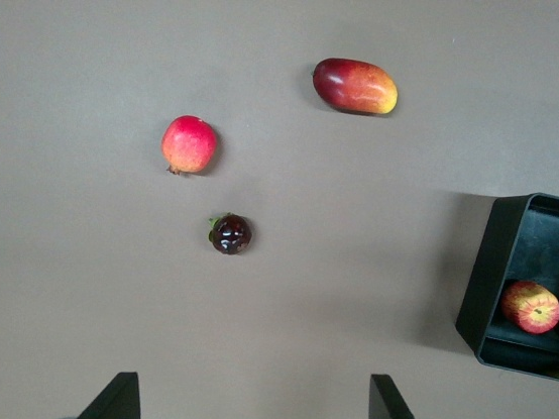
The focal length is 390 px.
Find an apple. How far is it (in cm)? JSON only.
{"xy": [531, 308], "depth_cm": 55.7}
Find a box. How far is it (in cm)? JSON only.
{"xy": [487, 277], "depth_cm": 56.2}
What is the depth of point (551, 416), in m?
0.655
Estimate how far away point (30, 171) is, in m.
0.615
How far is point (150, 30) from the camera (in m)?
0.571
